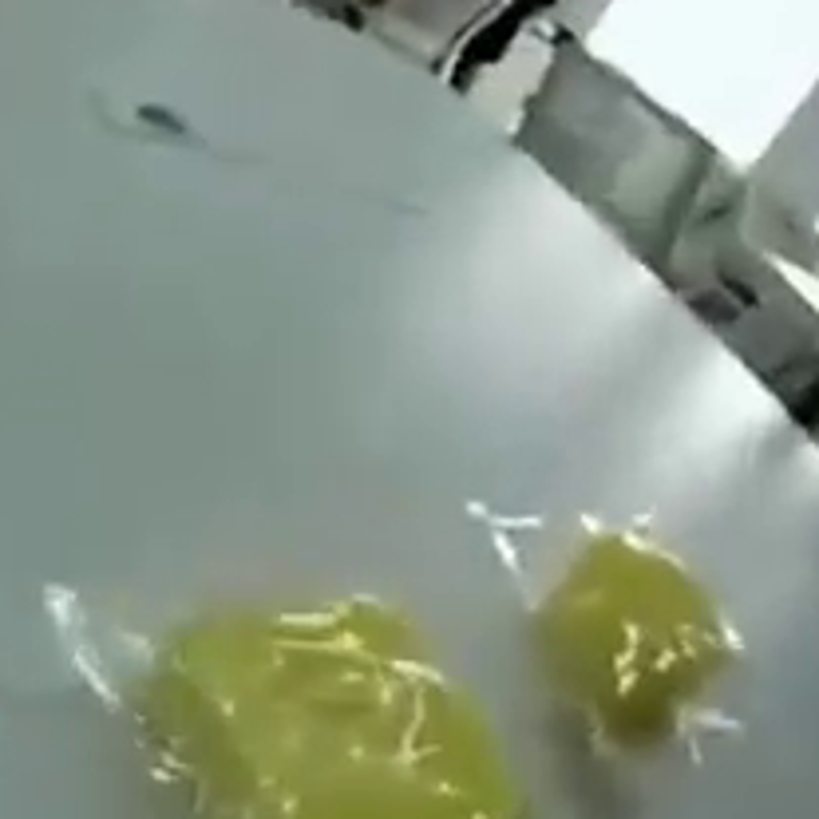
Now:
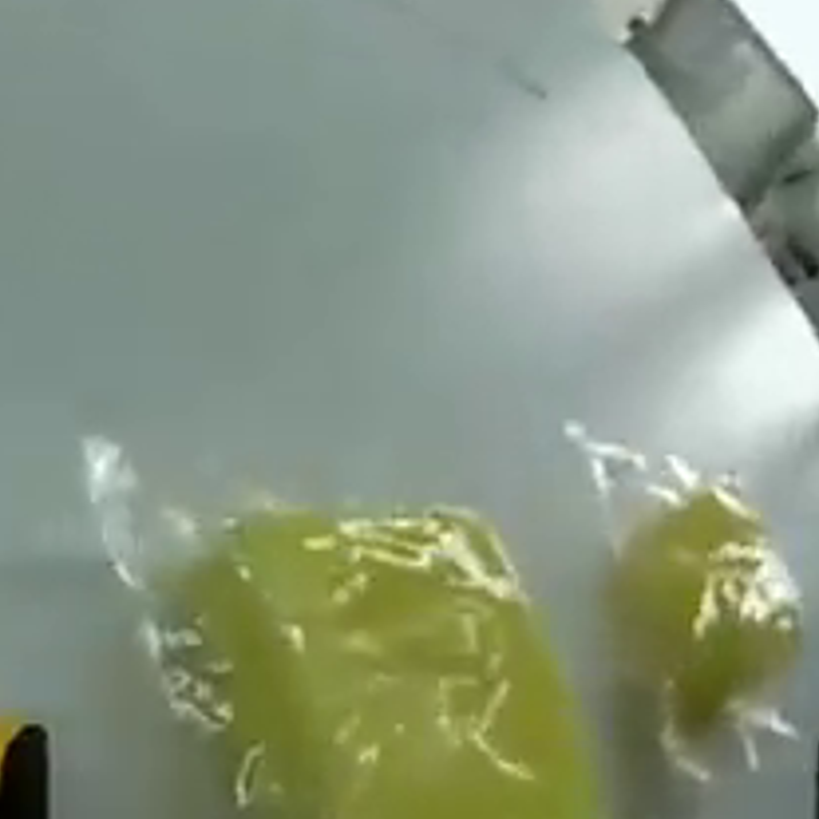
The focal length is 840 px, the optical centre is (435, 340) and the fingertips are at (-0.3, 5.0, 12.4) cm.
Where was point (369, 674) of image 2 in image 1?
[292, 727]
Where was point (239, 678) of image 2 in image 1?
[189, 745]
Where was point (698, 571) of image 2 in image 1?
[608, 607]
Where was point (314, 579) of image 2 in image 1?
[240, 662]
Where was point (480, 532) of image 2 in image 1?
[380, 607]
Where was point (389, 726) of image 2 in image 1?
[315, 764]
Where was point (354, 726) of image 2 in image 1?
[282, 767]
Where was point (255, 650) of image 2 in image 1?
[200, 720]
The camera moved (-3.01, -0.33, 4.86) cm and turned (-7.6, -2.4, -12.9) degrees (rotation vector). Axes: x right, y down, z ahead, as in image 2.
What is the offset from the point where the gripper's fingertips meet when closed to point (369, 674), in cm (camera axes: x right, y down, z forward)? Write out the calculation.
Same point in image 1: (292, 727)
Lens distortion: too large to triangulate
Estimated depth ≈ 14.2 cm
Right of the camera ≈ -1.2 cm
Down from the camera ≈ 6.0 cm
From the fingertips = (right, down, depth) - fingertips = (-1.2, 6.0, 14.2) - (-0.3, 5.0, 12.4) = (-0.9, 1.0, 1.8) cm
Between the fingers? no
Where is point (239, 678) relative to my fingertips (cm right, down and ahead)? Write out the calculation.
Same point in image 1: (189, 745)
Lens distortion: too large to triangulate
Estimated depth ≈ 13.4 cm
Right of the camera ≈ -3.4 cm
Down from the camera ≈ 5.8 cm
From the fingertips = (right, down, depth) - fingertips = (-3.4, 5.8, 13.4) - (-0.3, 5.0, 12.4) = (-3.1, 0.8, 1.0) cm
Between the fingers? maybe
